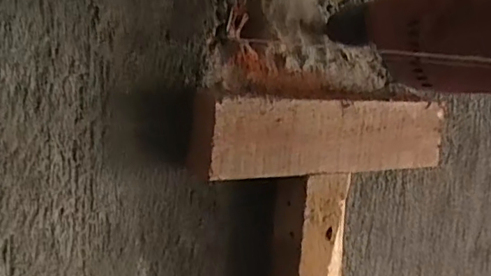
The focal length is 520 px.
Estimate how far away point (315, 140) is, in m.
0.39
